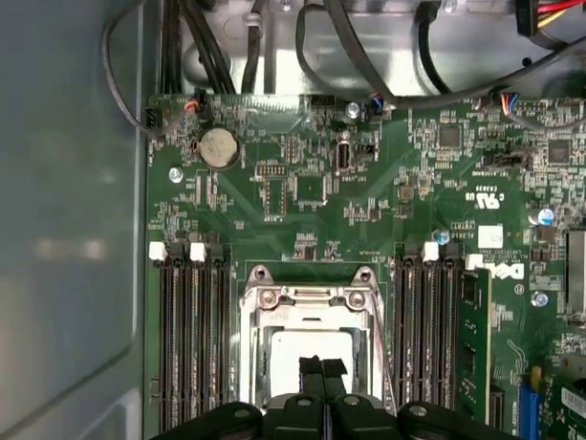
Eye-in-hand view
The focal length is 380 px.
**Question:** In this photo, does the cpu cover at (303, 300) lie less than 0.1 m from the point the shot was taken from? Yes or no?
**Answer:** no

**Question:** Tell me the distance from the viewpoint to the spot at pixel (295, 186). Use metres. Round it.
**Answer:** 0.20 m

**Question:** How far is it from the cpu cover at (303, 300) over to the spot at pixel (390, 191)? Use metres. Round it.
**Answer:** 0.07 m

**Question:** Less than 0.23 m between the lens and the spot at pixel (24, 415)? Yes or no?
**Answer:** yes

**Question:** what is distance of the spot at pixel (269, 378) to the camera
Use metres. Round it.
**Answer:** 0.20 m

